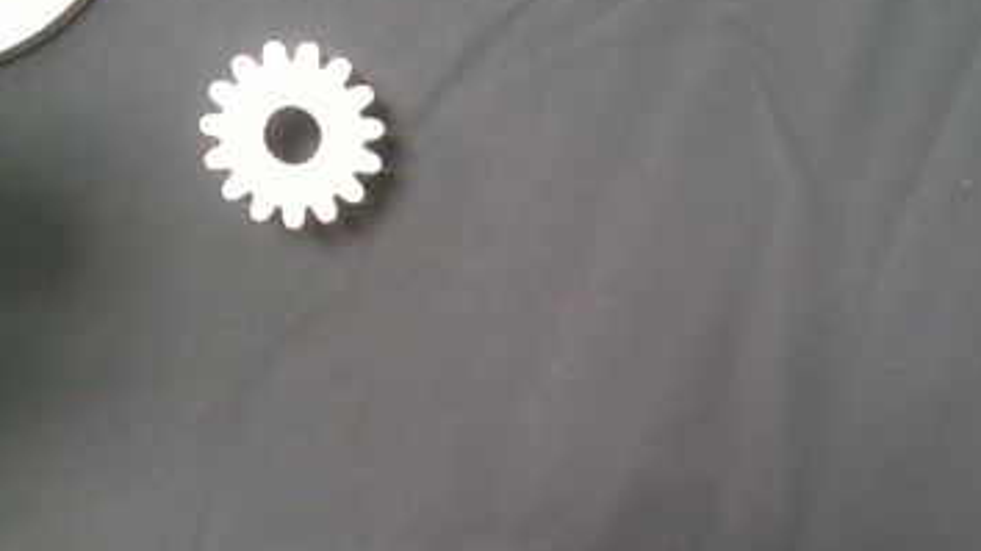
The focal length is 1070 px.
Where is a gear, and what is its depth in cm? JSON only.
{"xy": [295, 134], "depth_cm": 32.0}
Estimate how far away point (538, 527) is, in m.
0.360
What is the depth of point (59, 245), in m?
0.331
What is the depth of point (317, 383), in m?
0.345
